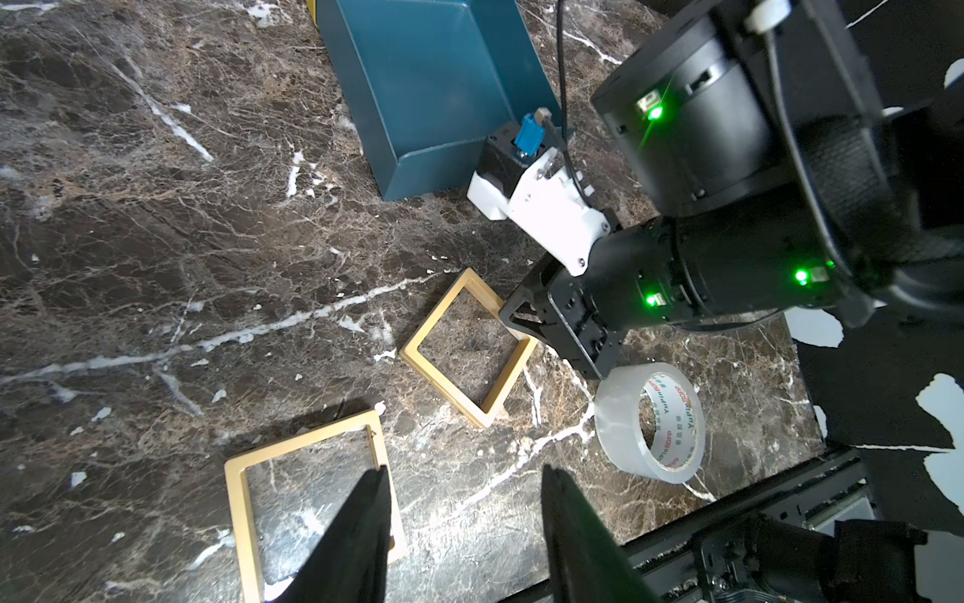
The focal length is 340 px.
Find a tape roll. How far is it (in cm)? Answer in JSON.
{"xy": [668, 461], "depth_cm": 31.8}
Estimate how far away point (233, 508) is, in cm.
19.0
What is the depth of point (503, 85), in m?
0.377
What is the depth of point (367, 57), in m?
0.319
